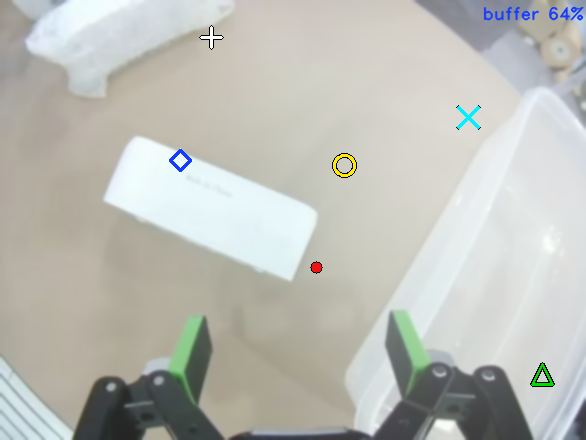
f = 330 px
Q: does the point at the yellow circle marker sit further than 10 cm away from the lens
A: yes
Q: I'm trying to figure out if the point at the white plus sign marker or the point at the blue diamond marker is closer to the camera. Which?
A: the point at the blue diamond marker
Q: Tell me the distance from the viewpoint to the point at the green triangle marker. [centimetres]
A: 25.2 cm
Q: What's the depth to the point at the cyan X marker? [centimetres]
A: 31.6 cm
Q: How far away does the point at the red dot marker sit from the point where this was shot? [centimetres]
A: 26.9 cm
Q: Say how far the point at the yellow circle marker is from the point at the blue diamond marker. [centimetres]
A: 14.7 cm
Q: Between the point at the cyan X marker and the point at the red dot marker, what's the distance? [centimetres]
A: 23.4 cm
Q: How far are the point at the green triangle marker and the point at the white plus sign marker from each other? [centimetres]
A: 48.0 cm
